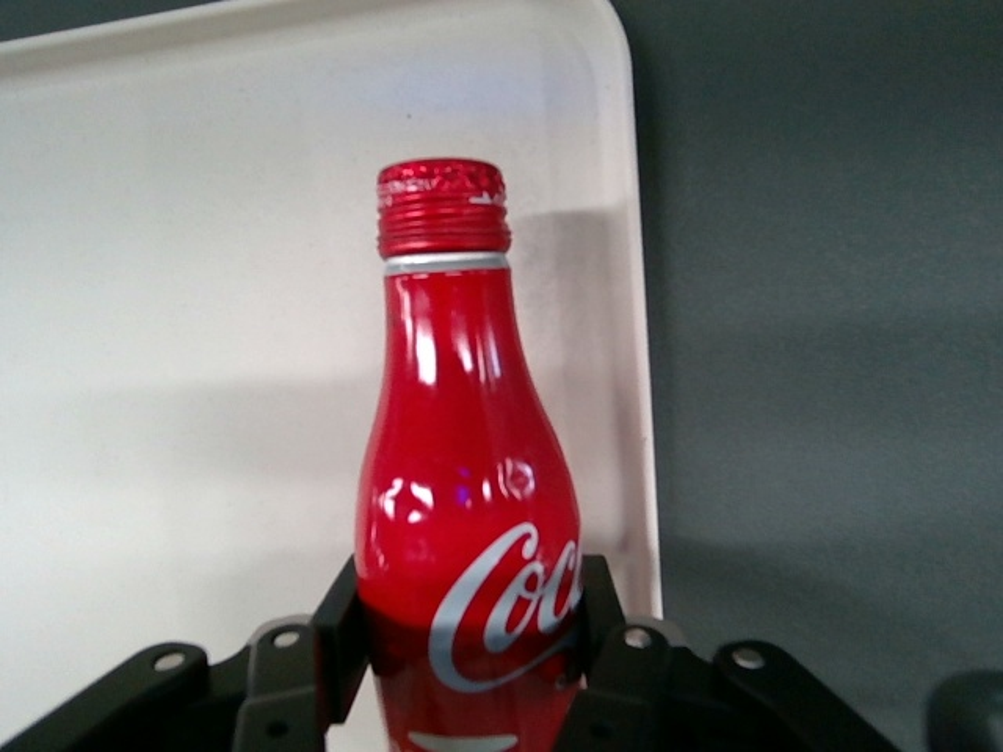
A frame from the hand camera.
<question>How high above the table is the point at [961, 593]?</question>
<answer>0.0 cm</answer>
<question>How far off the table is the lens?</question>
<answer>18.9 cm</answer>
